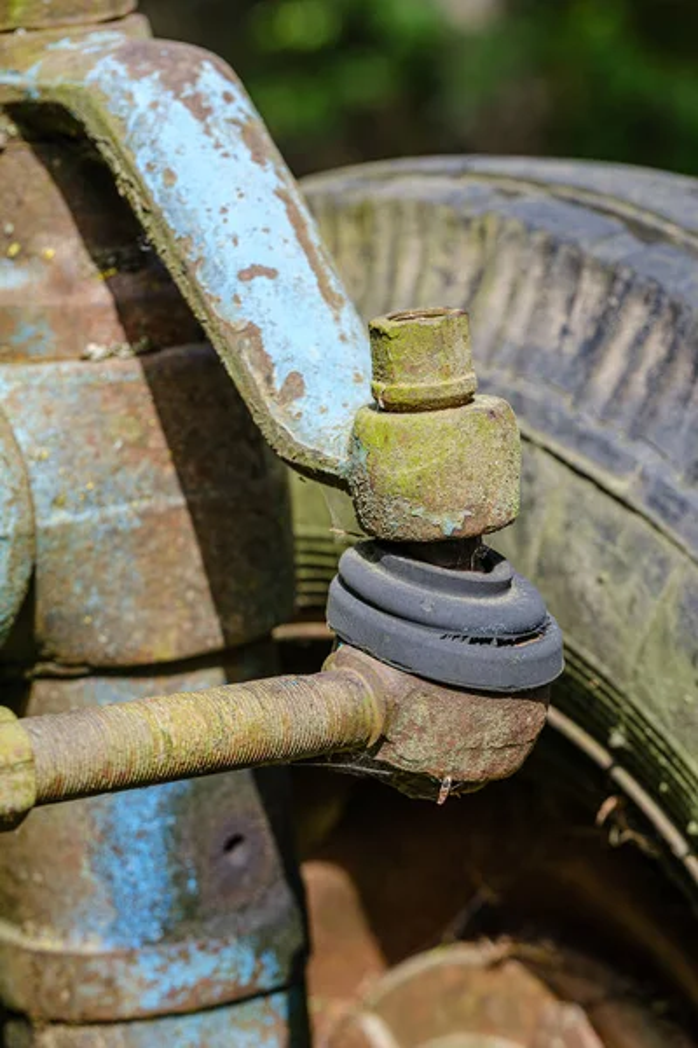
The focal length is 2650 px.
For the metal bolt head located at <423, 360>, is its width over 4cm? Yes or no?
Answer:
no
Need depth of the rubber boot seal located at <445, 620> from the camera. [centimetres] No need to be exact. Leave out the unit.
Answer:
50
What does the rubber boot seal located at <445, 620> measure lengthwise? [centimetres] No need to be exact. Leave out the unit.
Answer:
5
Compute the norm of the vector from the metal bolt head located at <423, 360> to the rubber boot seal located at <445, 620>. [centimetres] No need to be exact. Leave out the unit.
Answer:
5
